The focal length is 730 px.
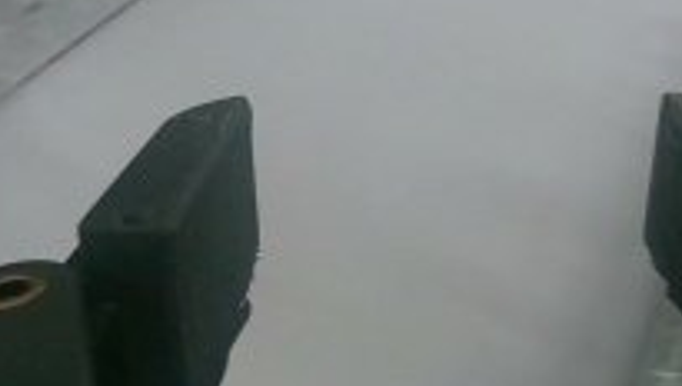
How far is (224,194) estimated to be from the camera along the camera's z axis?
0.090 meters

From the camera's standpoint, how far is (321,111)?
0.290m

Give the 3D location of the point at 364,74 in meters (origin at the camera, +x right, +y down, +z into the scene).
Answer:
(0.010, -0.050, 0.302)

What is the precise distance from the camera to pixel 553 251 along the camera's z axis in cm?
23.7

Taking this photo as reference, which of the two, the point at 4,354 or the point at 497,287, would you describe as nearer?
the point at 4,354

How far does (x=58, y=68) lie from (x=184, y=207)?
0.269m

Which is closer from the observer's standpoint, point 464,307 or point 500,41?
point 464,307

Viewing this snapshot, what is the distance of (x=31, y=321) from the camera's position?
69 mm

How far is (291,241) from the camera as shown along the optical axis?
24.9 centimetres

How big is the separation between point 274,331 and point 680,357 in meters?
0.127

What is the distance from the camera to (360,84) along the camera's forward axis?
0.298m

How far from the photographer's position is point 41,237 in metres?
0.259

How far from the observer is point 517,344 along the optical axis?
0.710 feet

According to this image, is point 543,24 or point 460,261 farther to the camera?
point 543,24

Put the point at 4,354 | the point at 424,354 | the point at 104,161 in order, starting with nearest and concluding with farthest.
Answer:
the point at 4,354, the point at 424,354, the point at 104,161

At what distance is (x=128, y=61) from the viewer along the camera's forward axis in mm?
319

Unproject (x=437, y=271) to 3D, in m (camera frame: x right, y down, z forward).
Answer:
(0.032, 0.025, 0.236)

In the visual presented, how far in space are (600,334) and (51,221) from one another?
0.189 meters

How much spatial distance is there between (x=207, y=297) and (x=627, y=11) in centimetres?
29.0

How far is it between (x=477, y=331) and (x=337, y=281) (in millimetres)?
48

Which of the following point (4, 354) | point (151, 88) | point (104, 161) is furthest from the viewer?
point (151, 88)

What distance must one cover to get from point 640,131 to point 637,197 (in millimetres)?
34

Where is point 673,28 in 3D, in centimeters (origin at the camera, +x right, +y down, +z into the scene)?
(14.8, -7.3, 30.6)
